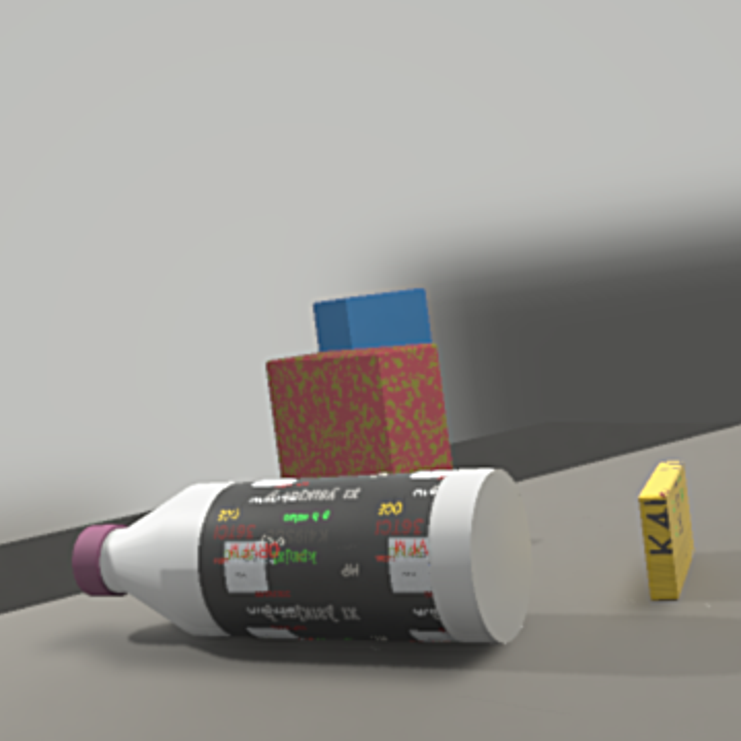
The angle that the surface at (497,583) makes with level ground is 90 deg.
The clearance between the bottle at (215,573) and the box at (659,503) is 4.1 cm.
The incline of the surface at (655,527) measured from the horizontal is 90 deg.
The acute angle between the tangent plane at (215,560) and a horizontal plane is 78 deg.
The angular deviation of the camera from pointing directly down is 87 deg.
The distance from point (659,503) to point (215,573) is 16.5 cm.
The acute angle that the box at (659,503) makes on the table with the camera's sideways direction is 71 deg.
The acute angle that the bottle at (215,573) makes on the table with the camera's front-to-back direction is 64 deg.
